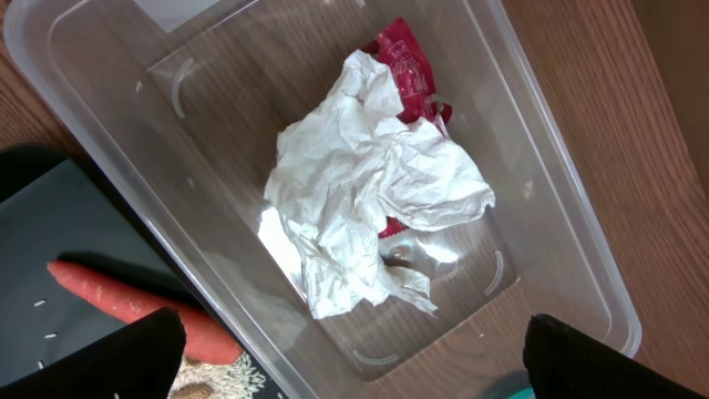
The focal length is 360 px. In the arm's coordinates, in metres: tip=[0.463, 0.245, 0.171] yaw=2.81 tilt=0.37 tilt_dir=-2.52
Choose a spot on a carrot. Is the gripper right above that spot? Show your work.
Carrot: pixel (122, 300)
Where the gripper would land: (308, 220)
Gap right in the image ≈ -0.118 m
Gap up in the image ≈ -0.052 m
Image right, in the arm's axes = (cos(yaw), sin(yaw)) = (cos(2.81), sin(2.81)) = (-0.946, 0.326)
Image up, in the arm's axes = (-sin(yaw), cos(yaw)) = (-0.326, -0.946)
Move = gap right × image right + gap up × image up = -0.118 × (-0.946, 0.326) + (-0.052) × (-0.326, -0.946) = (0.129, 0.011) m
Target = tip + move = (0.463, 0.245) + (0.129, 0.011) = (0.592, 0.256) m
Length of the move = √(0.129² + 0.011²) = 0.129 m
Lined up (within 0.02 m)? 0.129 ≥ 0.02, so no
